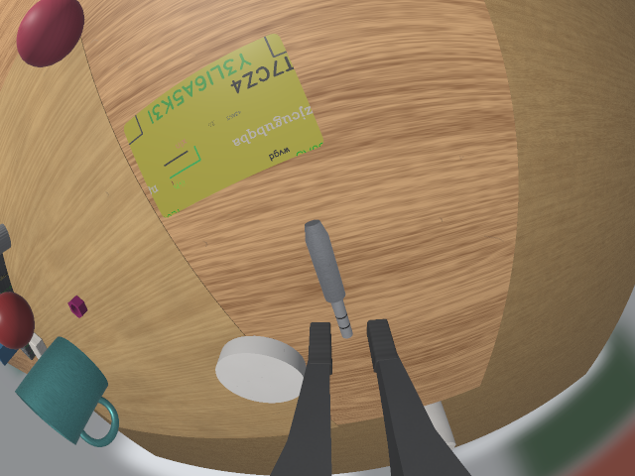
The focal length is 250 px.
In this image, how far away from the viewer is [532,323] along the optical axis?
55.76 inches

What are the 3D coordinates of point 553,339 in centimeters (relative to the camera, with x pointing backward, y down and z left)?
(-156.0, 100.0, -231.7)

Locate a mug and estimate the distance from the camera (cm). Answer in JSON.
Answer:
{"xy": [82, 384], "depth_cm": 14.8}

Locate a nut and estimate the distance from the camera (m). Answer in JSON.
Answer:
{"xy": [78, 304], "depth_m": 0.131}

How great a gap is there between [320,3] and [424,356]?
0.211 metres

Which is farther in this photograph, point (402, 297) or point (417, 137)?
point (402, 297)

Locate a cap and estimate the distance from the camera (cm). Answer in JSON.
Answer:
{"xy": [261, 369], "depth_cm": 13.4}

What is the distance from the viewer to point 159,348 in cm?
15.1

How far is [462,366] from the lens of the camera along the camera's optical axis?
16.3 centimetres

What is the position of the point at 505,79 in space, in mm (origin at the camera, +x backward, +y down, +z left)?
(-82, -78, -92)

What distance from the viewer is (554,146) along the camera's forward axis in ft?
2.902

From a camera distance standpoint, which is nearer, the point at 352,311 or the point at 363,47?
the point at 363,47

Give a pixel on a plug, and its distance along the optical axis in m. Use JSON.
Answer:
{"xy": [327, 272], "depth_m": 0.111}

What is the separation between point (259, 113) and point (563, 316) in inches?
107.71

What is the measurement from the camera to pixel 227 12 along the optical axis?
7.2cm

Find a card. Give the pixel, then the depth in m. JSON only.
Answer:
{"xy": [222, 125], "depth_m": 0.094}

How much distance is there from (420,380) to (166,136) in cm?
23.0

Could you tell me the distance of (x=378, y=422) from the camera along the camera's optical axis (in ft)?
6.153

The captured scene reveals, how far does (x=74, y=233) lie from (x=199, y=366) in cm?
13.1

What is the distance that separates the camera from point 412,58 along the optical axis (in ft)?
0.270

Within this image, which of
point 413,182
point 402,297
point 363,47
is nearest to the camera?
point 363,47

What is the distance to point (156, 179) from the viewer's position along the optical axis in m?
0.102
